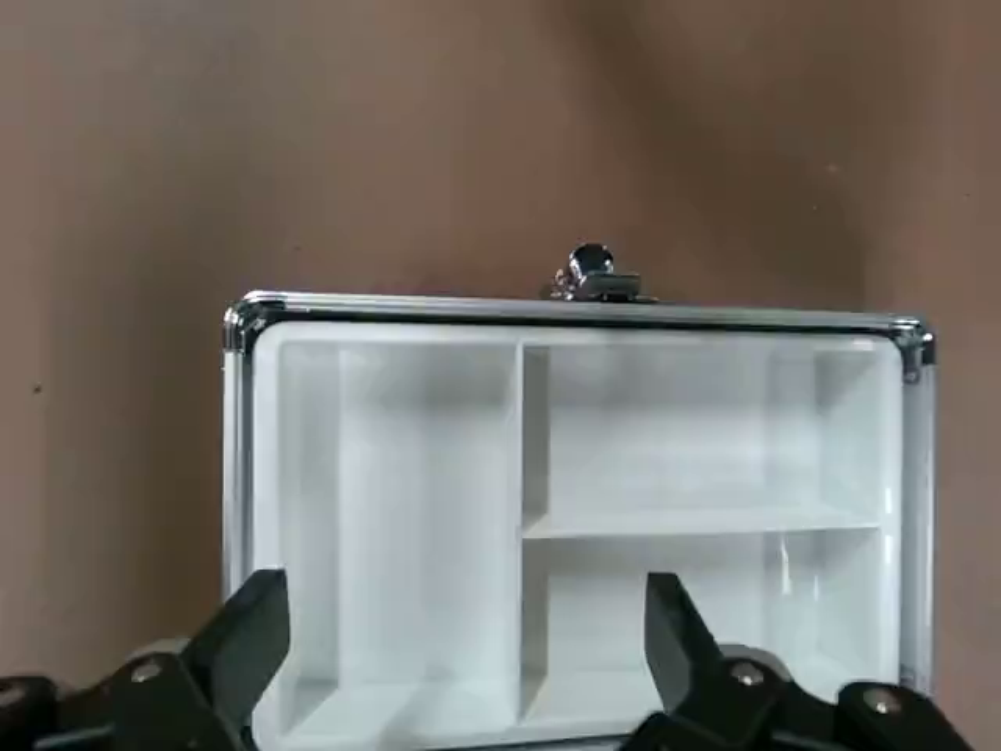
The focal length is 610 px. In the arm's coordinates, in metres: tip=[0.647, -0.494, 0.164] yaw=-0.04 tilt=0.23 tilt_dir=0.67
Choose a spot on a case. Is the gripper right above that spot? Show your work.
Case: at (466, 476)
Going straight down, the gripper lands at: (448, 518)
Error right in the image ≈ 0.006 m
Error up in the image ≈ 0.016 m
Image right, in the arm's axes = (cos(yaw), sin(yaw)) = (cos(-0.04), sin(-0.04)) = (0.999, -0.040)
Image up, in the arm's axes = (-sin(yaw), cos(yaw)) = (0.040, 0.999)
Move = error right × image right + error up × image up = 0.006 × (0.999, -0.040) + 0.016 × (0.040, 0.999) = (0.007, 0.016) m
New position = tip + move = (0.647, -0.494) + (0.007, 0.016) = (0.654, -0.478) m
Length of the move = √(0.007² + 0.016²) = 0.017 m
Lined up (within 0.02 m)? 0.017 < 0.02, so yes
